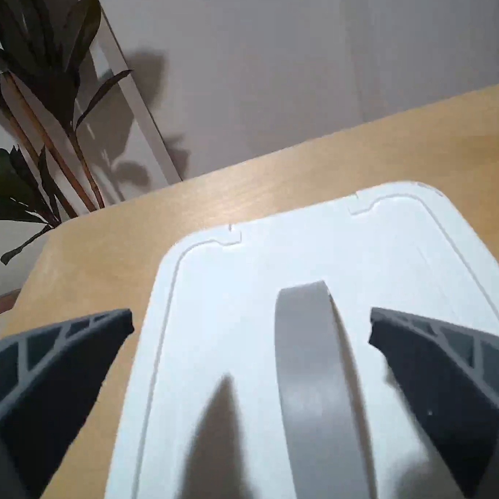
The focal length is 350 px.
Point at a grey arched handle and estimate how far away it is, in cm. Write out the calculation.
Position in the image: (321, 386)
Edges: (284, 433), (362, 418)
Size in the image = √((362 - 284)² + (433 - 418)²) = 79 px
Real size ≈ 2.6 cm
Distance from the camera = focal length · real size / size in the image = 350 · 2.6 / 79 = 11.5 cm
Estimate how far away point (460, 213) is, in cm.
22.2
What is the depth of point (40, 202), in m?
0.921
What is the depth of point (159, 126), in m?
1.345
